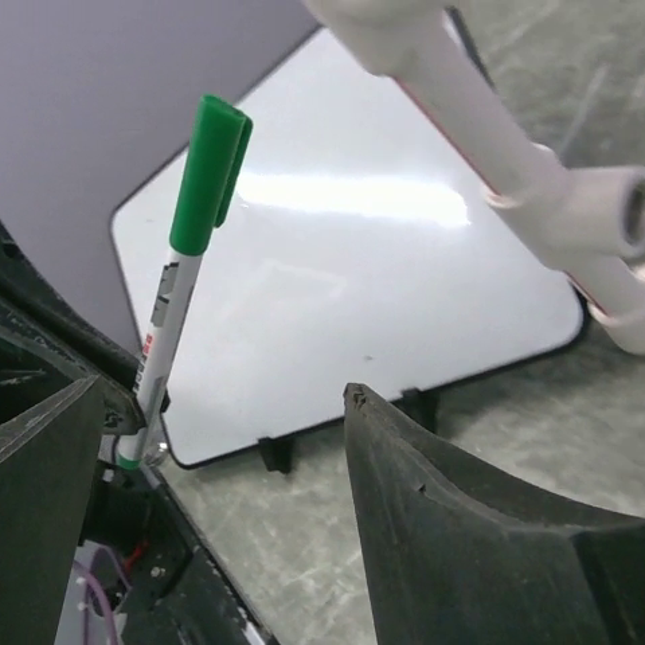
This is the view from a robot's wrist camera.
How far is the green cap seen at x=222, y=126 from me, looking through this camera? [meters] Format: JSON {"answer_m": 0.136}
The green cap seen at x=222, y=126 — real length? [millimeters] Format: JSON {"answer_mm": 40}
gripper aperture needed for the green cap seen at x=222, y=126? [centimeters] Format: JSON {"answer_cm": 1.3}
